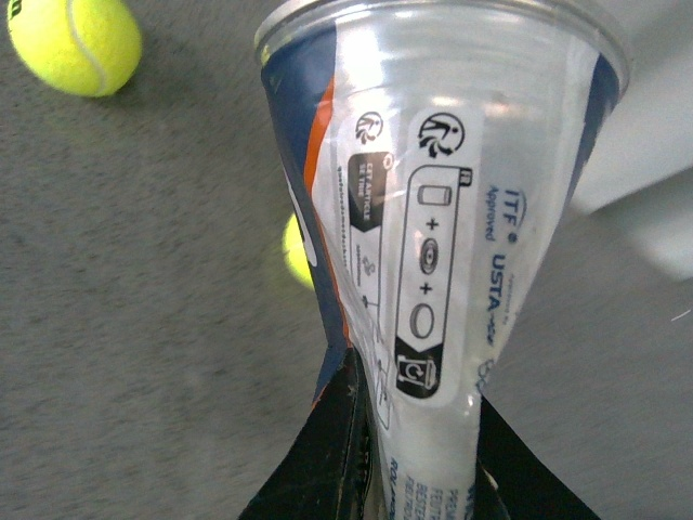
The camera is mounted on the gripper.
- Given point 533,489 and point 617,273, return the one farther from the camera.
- point 617,273
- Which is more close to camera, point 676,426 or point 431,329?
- point 431,329
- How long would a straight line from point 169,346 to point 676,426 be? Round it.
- 18 in
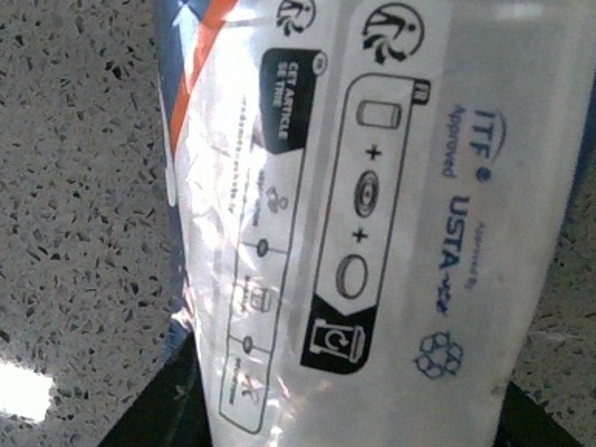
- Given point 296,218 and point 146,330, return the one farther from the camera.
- point 146,330
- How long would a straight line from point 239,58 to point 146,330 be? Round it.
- 4 in
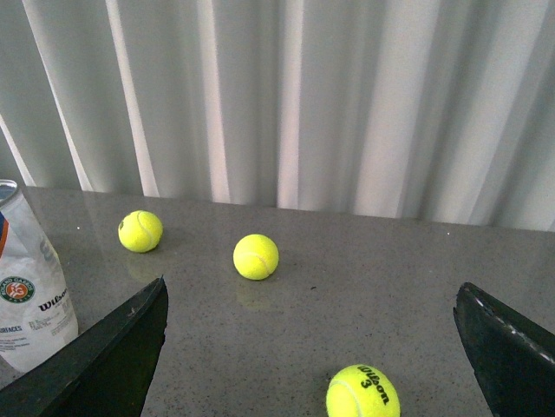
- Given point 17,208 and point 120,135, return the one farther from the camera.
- point 120,135
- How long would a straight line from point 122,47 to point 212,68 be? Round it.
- 6 in
